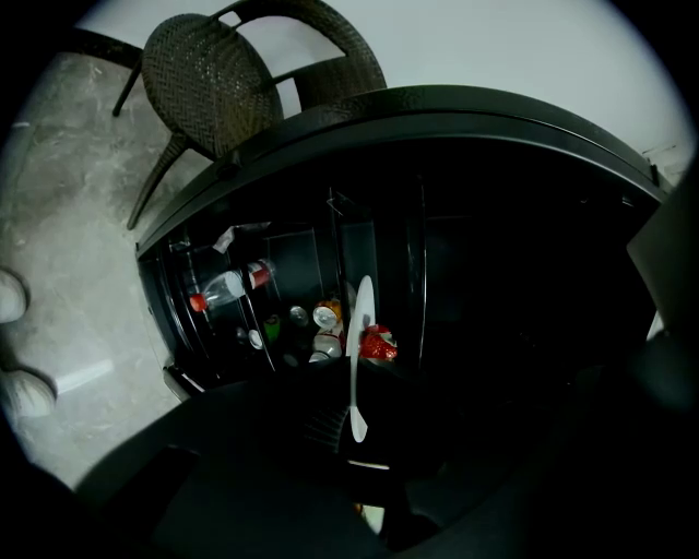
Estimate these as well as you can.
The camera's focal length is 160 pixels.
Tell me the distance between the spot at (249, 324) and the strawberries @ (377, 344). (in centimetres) 37.8 cm
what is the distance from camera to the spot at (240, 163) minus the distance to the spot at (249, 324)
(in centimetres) -28.7 cm
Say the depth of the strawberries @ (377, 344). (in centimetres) 12.2 cm
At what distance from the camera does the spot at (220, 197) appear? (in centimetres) 9.7 cm
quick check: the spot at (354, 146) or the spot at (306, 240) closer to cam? the spot at (354, 146)
